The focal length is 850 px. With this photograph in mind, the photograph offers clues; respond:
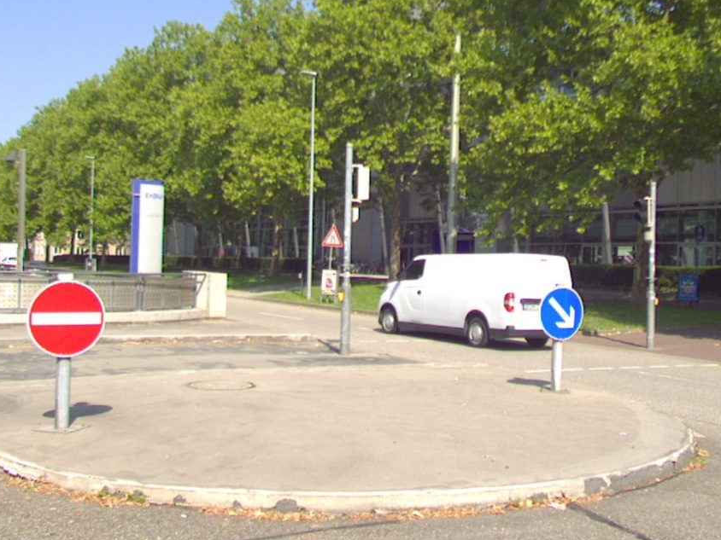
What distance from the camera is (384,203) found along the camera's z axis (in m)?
44.9

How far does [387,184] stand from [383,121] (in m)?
6.63

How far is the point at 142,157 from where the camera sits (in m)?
57.5

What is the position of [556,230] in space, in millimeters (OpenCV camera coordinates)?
(5773, -1139, 24967)

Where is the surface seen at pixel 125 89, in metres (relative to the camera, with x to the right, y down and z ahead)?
(-16.09, -12.09, 58.34)

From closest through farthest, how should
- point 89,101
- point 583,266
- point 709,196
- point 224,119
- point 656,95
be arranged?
point 583,266 → point 656,95 → point 224,119 → point 709,196 → point 89,101

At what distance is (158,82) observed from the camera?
5823 cm

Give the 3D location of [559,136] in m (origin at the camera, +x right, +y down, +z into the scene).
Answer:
(5.85, -3.81, 24.77)

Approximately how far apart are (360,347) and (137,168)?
1739 inches

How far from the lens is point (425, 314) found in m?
18.6

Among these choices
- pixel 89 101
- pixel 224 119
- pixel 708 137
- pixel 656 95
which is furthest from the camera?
pixel 89 101

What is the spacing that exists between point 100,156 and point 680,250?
46619 mm

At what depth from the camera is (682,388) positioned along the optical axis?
12.3 meters

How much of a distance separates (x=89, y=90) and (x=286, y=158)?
144 ft

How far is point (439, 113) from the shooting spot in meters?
41.9

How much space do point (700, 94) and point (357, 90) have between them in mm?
15037

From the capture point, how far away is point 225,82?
48.6 meters

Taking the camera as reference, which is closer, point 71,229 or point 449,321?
point 449,321

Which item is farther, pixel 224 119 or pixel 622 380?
pixel 224 119

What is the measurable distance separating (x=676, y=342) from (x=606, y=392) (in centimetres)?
947

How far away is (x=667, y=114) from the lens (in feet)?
79.0

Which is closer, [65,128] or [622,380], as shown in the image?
[622,380]

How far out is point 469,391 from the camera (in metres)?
9.81
